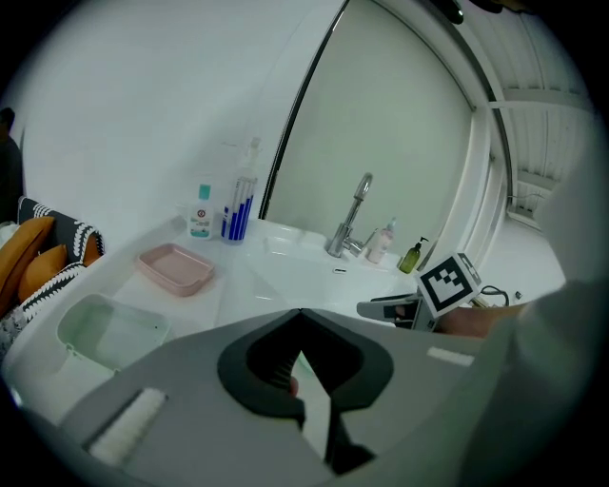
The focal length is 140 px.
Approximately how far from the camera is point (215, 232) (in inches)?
12.97

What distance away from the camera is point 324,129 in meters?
0.509

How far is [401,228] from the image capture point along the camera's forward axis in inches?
32.28

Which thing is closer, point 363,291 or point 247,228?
point 247,228

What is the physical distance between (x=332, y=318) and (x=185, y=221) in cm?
42.6

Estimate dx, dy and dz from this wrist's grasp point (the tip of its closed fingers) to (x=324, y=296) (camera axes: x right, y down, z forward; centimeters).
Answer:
(6.8, 12.2, 31.8)

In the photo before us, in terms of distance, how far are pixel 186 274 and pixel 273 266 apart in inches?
8.03

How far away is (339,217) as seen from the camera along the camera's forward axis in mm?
671

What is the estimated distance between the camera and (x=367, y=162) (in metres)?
0.602

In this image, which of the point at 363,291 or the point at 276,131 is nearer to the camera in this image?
the point at 276,131

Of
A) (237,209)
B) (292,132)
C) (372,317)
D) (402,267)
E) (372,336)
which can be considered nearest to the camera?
(372,336)

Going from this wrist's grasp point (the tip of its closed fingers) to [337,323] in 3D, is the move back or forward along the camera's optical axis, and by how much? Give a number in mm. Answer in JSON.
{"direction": "back", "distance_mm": 30}

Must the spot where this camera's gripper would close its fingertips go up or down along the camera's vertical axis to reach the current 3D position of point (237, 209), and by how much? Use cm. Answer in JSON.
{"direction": "up", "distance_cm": 12.3}

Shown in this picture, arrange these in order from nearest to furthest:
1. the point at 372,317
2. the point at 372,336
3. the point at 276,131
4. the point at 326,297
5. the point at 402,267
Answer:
1. the point at 372,336
2. the point at 372,317
3. the point at 276,131
4. the point at 326,297
5. the point at 402,267

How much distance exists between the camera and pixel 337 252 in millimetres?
452

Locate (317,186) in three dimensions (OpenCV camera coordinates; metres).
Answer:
(0.072, -0.230, 0.592)

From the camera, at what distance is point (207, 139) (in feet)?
0.998

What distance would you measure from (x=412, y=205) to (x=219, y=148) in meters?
1.049

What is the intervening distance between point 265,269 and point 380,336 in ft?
1.049

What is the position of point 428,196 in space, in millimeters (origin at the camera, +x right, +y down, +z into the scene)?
(906, -311, 794)

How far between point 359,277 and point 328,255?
13.1cm

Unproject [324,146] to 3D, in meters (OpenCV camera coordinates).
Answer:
(0.098, -0.396, 0.534)

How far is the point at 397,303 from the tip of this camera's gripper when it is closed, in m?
0.162

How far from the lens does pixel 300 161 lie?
21.15 inches

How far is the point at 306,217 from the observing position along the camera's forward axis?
0.632 m

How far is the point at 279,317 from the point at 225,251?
266 mm
